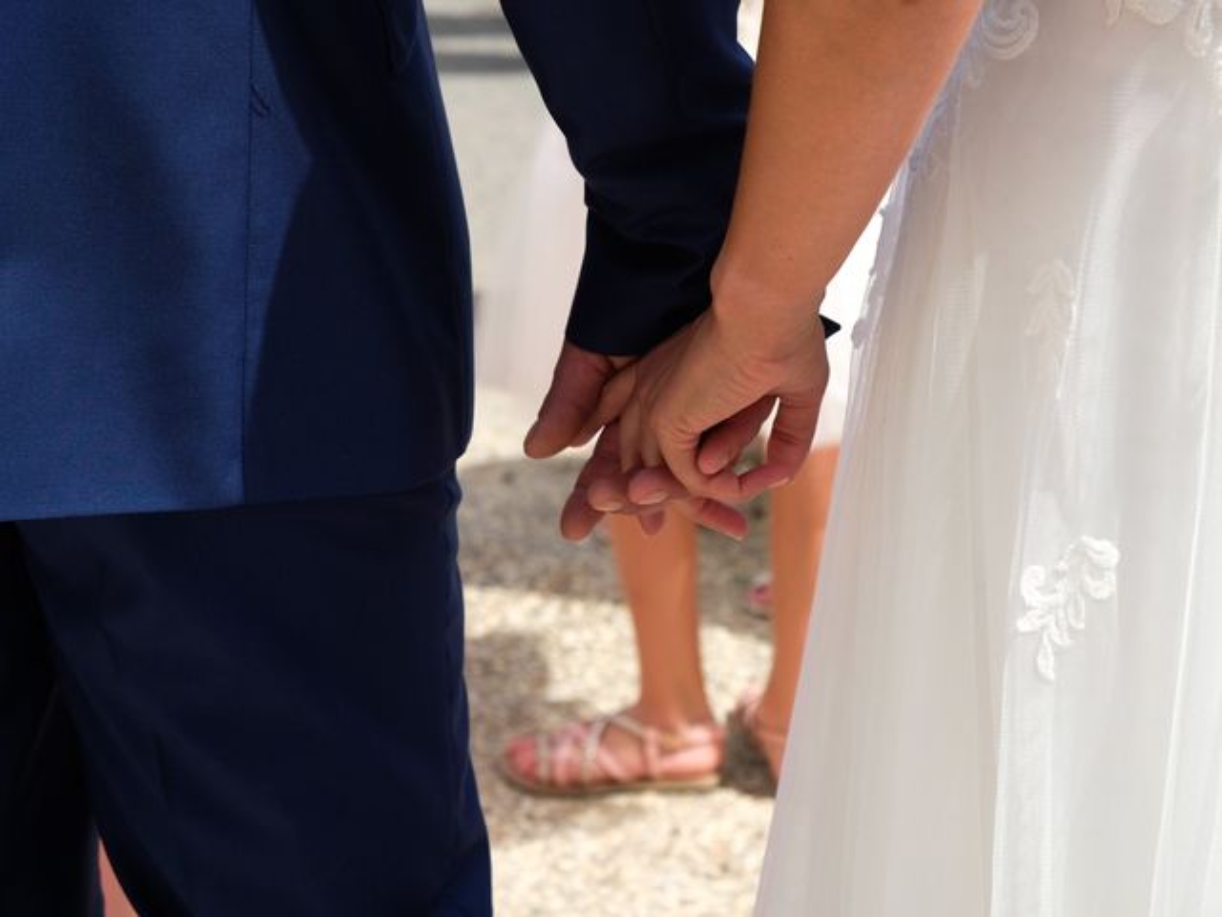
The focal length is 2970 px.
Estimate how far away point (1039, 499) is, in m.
1.680
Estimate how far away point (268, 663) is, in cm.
174.3
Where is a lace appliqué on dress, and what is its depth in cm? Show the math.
Pixel: (1066, 597)
Edge pixels: (1035, 667), (1100, 539)
Size in the image = √((1100 - 1035)² + (667 - 539)²) = 144 px
Actual size ≈ 8.1 cm
Distance = focal length × actual size / size in the image = 2970 × 8.1 / 144 = 167.1 cm
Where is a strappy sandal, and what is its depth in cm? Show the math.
Pixel: (610, 768)
Edge pixels: (499, 768), (722, 753)
Size in the image = √((722 - 499)² + (768 - 753)²) = 224 px
Actual size ≈ 20.8 cm
Distance = focal length × actual size / size in the image = 2970 × 20.8 / 224 = 275.8 cm
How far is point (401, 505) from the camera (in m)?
1.771
